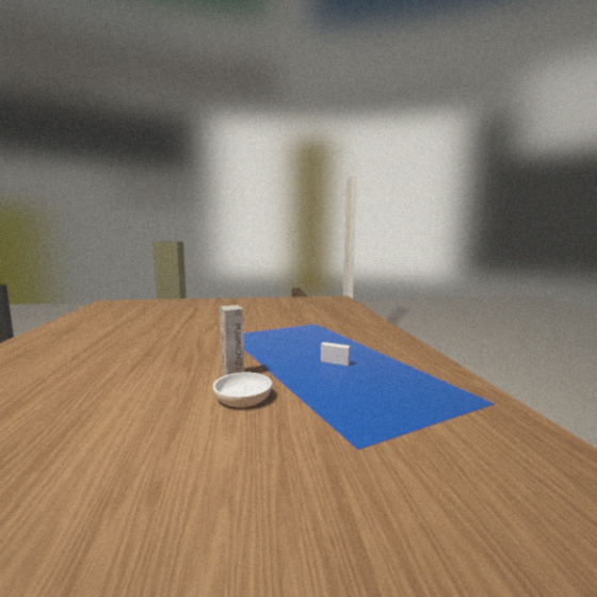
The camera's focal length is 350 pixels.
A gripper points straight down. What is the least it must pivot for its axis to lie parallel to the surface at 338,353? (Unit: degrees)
0 deg.
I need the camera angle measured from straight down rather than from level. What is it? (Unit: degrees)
80 deg.
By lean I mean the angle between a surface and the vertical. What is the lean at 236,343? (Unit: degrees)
0 deg.
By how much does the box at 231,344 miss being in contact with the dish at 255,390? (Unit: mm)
27 millimetres.
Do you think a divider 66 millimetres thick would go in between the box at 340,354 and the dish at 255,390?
Yes.
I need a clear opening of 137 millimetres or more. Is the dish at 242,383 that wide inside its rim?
No.
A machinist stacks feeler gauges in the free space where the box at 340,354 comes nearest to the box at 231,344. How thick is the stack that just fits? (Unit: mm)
146 millimetres.
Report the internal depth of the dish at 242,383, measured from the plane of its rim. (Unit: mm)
16 millimetres.
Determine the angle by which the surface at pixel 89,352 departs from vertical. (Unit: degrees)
90 deg.
